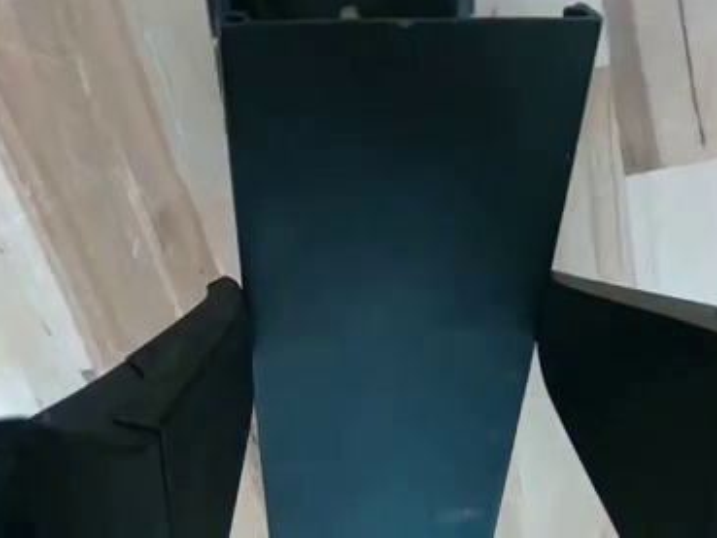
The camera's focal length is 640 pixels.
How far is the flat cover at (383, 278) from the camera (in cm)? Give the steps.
Physical span ≈ 4.9 cm
Edge pixels: (246, 281), (551, 275)
Span in pixels = √((551 − 246)² + (281 − 275)²) = 305 px
Depth = focal length × physical span / span in pixels = 640 × 4.9 / 305 = 10.3 cm
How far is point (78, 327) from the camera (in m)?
0.204
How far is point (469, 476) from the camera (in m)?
0.121
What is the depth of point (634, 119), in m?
0.167
